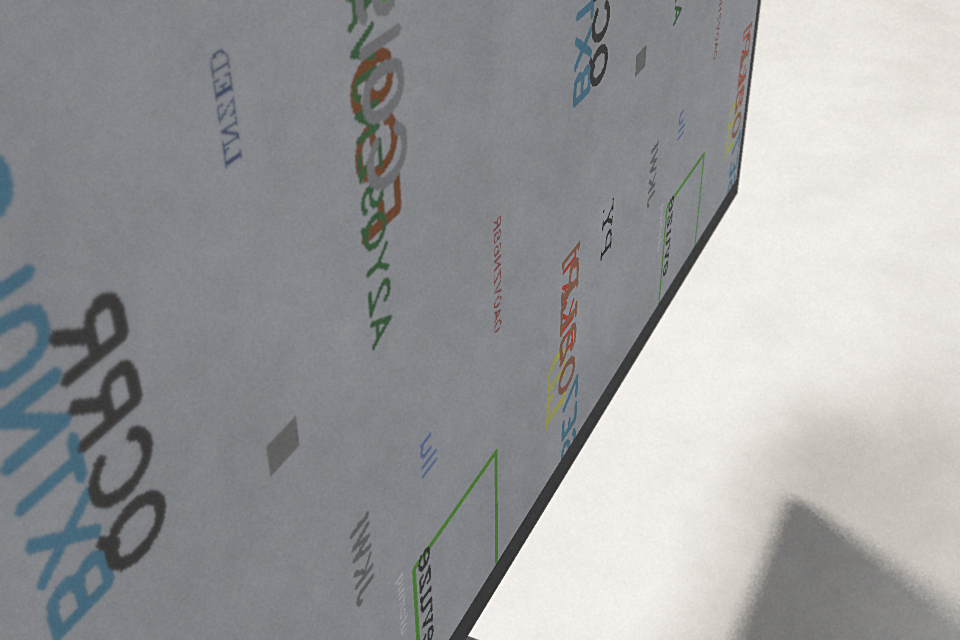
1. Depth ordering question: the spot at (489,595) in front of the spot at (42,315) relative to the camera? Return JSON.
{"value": false}
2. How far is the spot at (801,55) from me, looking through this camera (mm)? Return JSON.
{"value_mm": 993}
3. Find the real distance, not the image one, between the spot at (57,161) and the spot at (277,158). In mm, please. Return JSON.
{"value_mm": 45}
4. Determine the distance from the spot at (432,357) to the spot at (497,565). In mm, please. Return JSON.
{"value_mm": 97}
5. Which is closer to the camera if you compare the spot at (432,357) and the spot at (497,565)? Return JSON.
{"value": "spot at (432,357)"}
